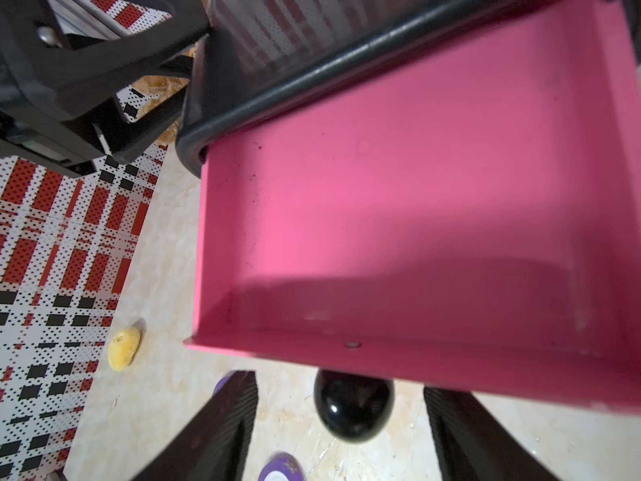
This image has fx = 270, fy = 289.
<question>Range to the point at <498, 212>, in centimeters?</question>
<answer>9.3 centimeters or so.</answer>
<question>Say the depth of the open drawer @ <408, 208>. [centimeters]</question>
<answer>It's 11.0 centimeters away.</answer>
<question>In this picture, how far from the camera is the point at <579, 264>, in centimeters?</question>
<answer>7.9 centimeters, roughly.</answer>
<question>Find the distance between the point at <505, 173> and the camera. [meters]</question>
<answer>The depth is 0.092 meters.</answer>
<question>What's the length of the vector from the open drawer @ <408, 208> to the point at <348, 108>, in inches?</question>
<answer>roughly 2.2 inches</answer>
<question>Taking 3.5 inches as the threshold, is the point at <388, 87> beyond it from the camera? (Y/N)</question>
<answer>Y</answer>
